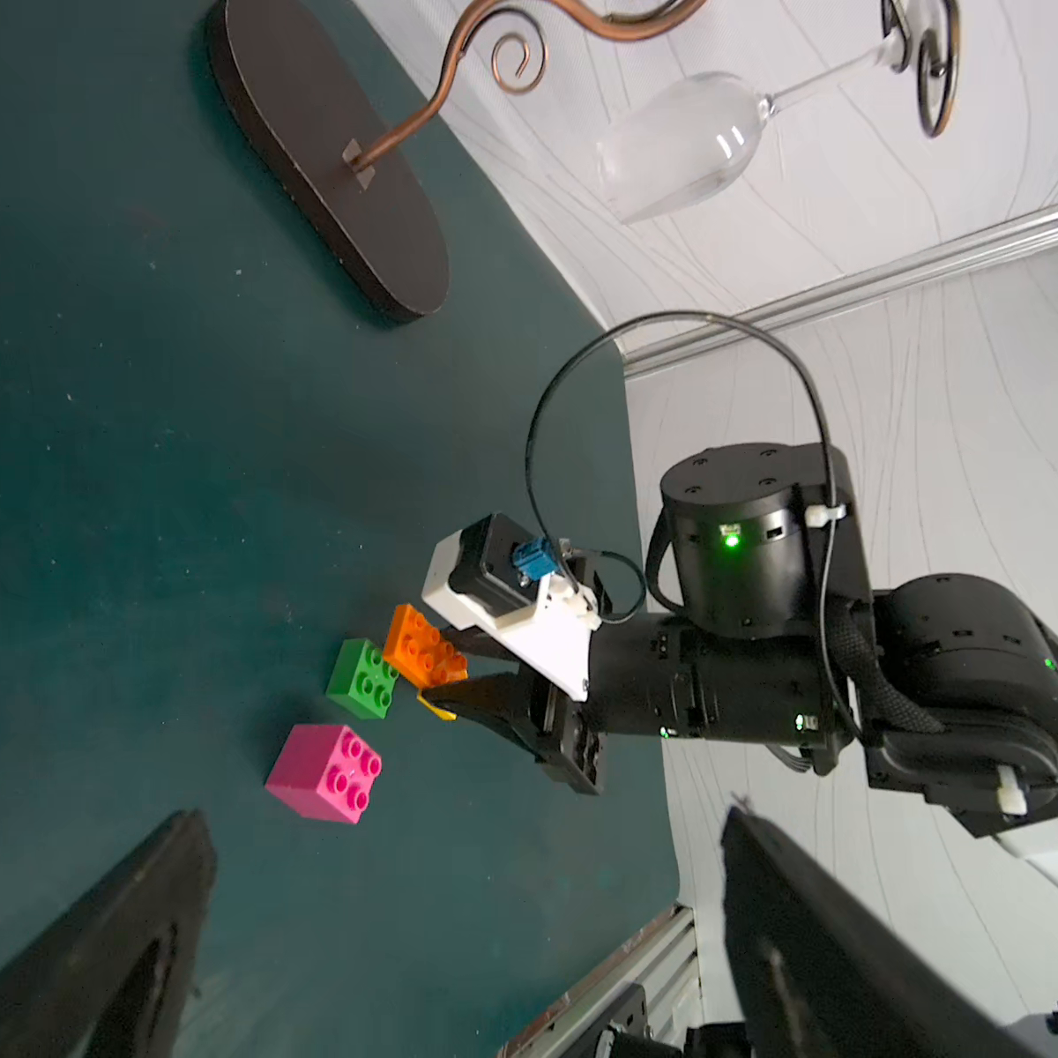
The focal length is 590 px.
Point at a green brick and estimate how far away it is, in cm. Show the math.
Location: (366, 681)
Edge pixels: (334, 668), (394, 689)
Size in the image = √((394 − 334)² + (689 − 668)²) = 64 px
Real size ≈ 3.5 cm
Depth = focal length × real size / size in the image = 590 × 3.5 / 64 = 32.3 cm
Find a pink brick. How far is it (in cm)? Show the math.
Location: (324, 773)
Edge pixels: (282, 750), (371, 793)
Size in the image = √((371 − 282)² + (793 − 750)²) = 99 px
Real size ≈ 4.7 cm
Depth = focal length × real size / size in the image = 590 × 4.7 / 99 = 28.0 cm
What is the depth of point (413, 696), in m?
0.38
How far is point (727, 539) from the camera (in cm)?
22.2
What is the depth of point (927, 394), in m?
0.75
